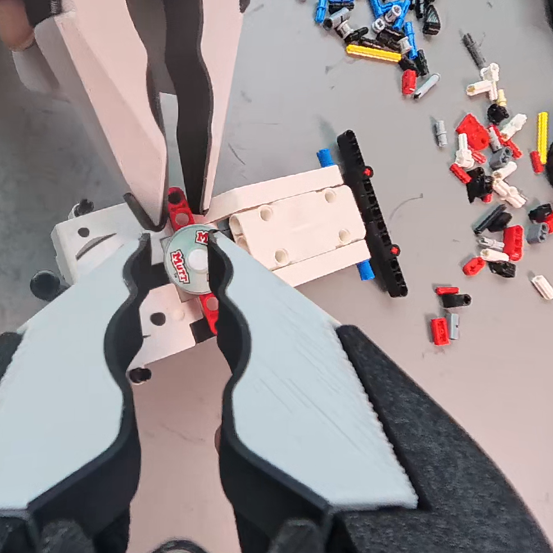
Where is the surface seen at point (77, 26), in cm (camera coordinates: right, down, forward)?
(-4.9, -6.1, 10.4)

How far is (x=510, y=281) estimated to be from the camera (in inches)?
13.56

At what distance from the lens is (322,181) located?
0.611 feet

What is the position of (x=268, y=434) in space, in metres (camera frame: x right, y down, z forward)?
(-0.002, 0.026, 0.074)

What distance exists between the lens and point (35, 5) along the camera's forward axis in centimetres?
10.2

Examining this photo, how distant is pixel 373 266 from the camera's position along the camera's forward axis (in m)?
0.288

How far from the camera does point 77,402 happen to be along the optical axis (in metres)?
0.072

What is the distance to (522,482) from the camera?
1.068 ft

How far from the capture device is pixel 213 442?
23.2 cm

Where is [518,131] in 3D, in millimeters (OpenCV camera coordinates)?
(162, -101, 366)

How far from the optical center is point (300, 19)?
0.293m

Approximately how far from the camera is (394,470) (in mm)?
72
